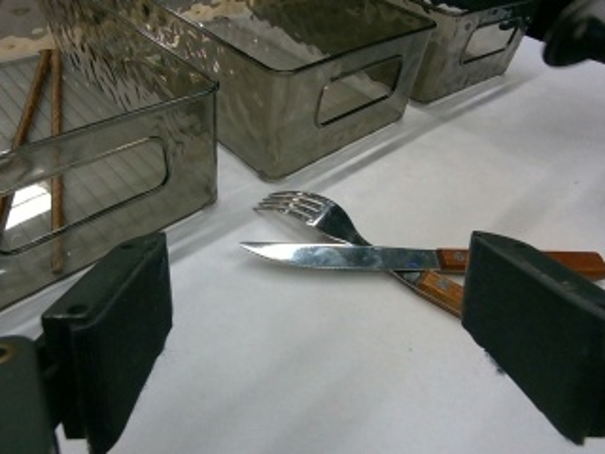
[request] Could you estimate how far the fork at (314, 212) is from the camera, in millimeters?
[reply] 231 millimeters
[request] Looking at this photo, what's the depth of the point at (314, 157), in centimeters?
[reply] 28.3 centimeters
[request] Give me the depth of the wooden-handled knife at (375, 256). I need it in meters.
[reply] 0.222 meters
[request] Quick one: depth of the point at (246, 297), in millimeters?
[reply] 205 millimeters
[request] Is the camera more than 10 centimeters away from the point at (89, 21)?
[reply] Yes
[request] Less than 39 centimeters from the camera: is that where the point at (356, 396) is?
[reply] Yes
